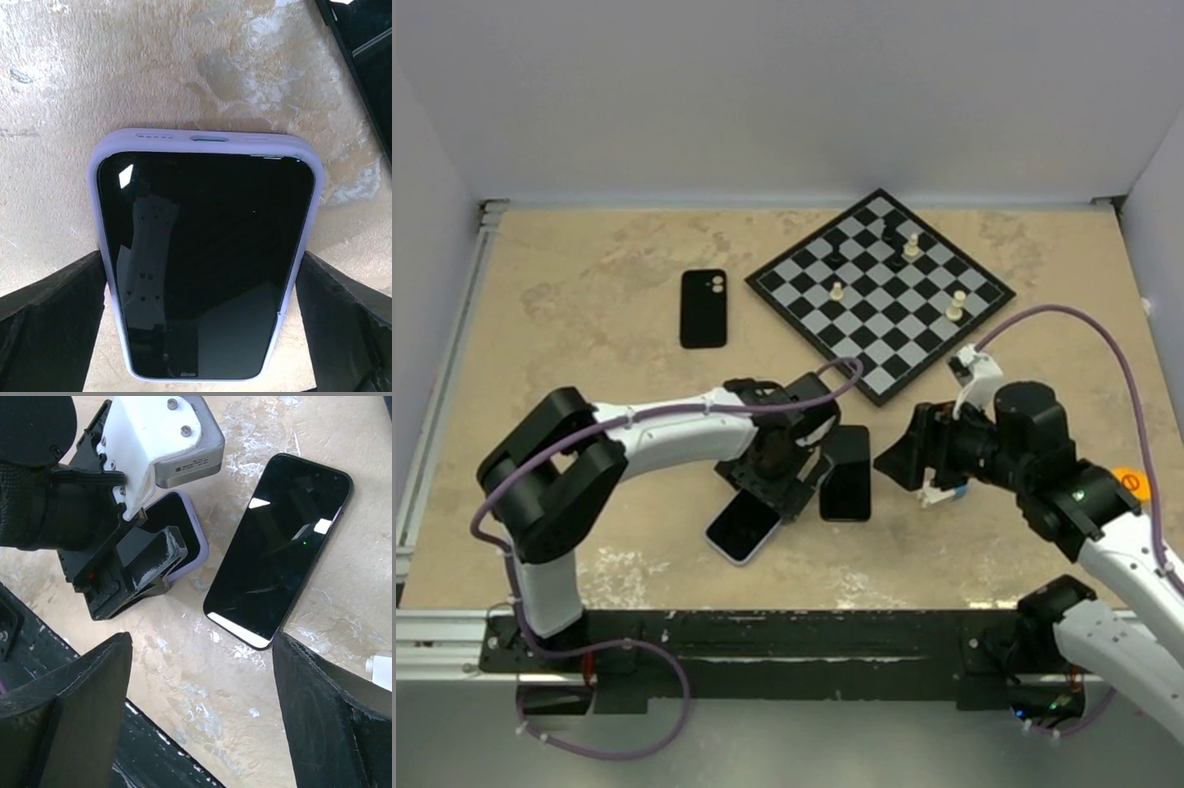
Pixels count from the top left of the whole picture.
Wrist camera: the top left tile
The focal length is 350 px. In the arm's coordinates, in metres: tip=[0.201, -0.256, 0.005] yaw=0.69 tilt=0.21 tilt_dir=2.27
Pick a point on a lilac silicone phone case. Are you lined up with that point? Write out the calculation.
Lilac silicone phone case: at (203, 140)
Going straight down, the gripper lands at: (201, 256)
Offset right in the picture ≈ 0.002 m
Offset up in the picture ≈ 0.059 m
Picture right, in the arm's axes = (cos(yaw), sin(yaw)) = (cos(0.69), sin(0.69)) = (0.771, 0.637)
Picture up, in the arm's axes = (-sin(yaw), cos(yaw)) = (-0.637, 0.771)
Move = offset right · picture right + offset up · picture up = 0.002 · (0.771, 0.637) + 0.059 · (-0.637, 0.771) = (-0.036, 0.047) m
New position = tip + move = (0.201, -0.256) + (-0.036, 0.047) = (0.165, -0.209) m
Distance to move = √((-0.036)² + 0.047²) = 0.059 m
Lined up (within 0.02 m)? 0.059 ≥ 0.02, so no
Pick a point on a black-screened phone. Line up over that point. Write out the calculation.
Black-screened phone: at (207, 253)
Going straight down, the gripper lands at: (201, 256)
Offset right in the picture ≈ 0.004 m
Offset up in the picture ≈ 0.015 m
Picture right, in the arm's axes = (cos(yaw), sin(yaw)) = (cos(0.69), sin(0.69)) = (0.771, 0.637)
Picture up, in the arm's axes = (-sin(yaw), cos(yaw)) = (-0.637, 0.771)
Move = offset right · picture right + offset up · picture up = 0.004 · (0.771, 0.637) + 0.015 · (-0.637, 0.771) = (-0.006, 0.014) m
New position = tip + move = (0.201, -0.256) + (-0.006, 0.014) = (0.195, -0.242) m
Distance to move = √((-0.006)² + 0.014²) = 0.015 m
Lined up to begin with (within 0.02 m)? 0.015 < 0.02, so yes
